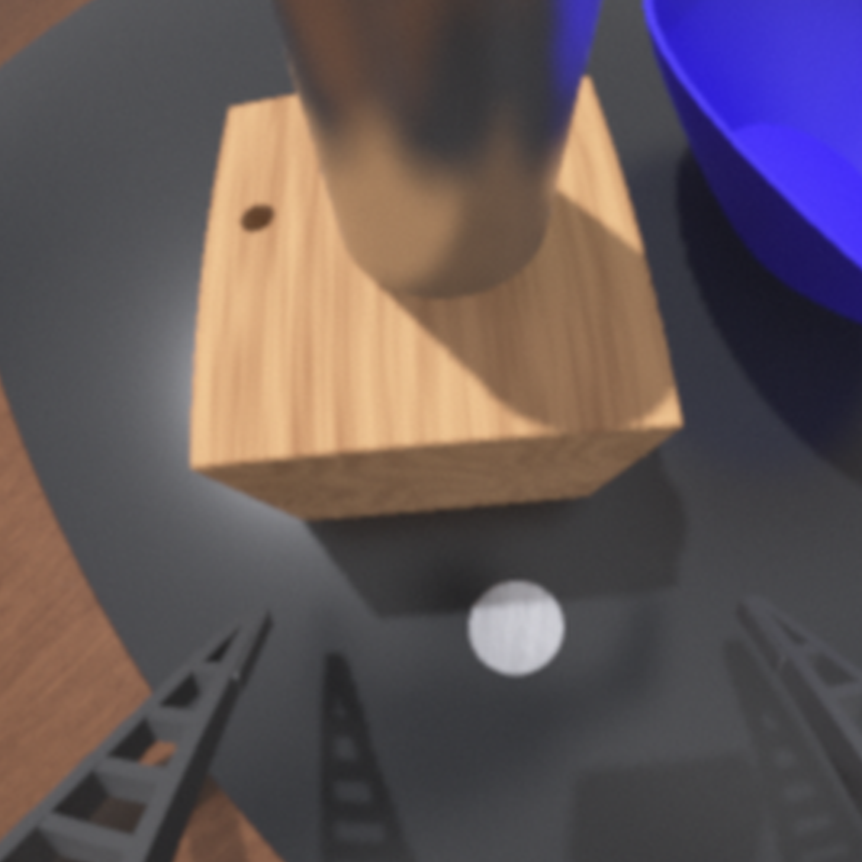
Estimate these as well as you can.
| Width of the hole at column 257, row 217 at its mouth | 0.7 cm |
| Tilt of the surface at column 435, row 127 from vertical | 0° |
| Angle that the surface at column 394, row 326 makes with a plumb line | 90° |
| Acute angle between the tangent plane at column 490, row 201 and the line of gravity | 0° |
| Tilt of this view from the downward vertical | 16° |
